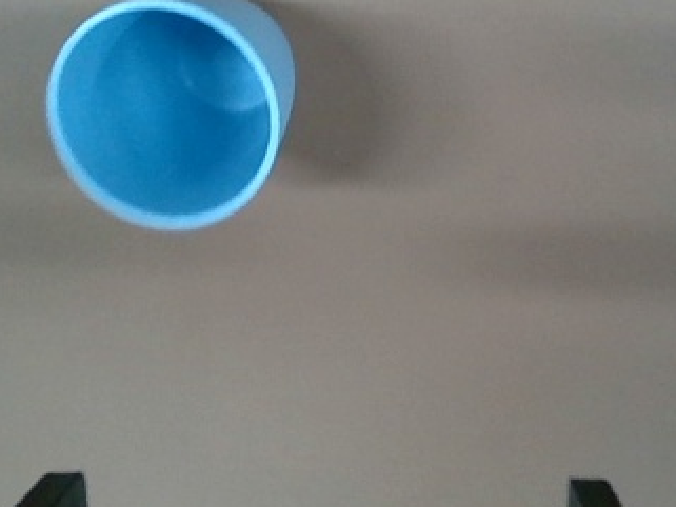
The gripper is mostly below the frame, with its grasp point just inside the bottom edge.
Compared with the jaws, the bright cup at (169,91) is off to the left.
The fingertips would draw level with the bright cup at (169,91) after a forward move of 206 mm.
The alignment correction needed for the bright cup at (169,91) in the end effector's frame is 83 mm to the left and 85 mm up.
